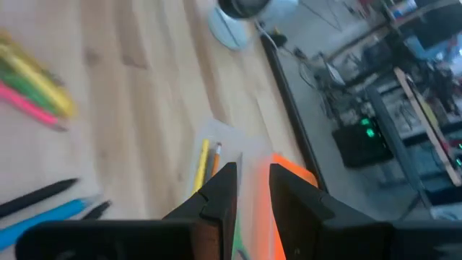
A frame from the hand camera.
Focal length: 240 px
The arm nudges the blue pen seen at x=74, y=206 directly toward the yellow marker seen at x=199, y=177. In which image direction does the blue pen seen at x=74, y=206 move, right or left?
right
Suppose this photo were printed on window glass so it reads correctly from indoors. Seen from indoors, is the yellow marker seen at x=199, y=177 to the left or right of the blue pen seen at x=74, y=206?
right
